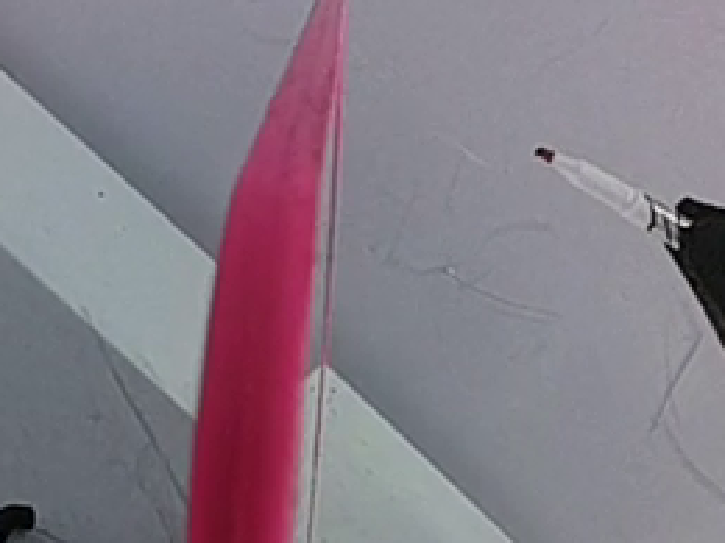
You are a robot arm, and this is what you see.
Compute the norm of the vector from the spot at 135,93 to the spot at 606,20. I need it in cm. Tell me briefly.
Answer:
The estimated distance from the spot at 606,20 to the spot at 135,93 is 35.9 centimeters.
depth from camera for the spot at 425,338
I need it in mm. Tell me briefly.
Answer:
The spot at 425,338 appears at a camera distance of 724 millimeters.
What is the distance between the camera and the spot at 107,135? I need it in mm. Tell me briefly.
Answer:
The spot at 107,135 has a depth from the camera of 735 millimeters.
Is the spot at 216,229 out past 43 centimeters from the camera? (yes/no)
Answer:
Yes.
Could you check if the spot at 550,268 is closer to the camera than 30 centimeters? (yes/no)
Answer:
No.
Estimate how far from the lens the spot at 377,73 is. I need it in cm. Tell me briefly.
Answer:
The distance between the lens and the spot at 377,73 is 68.6 centimeters.
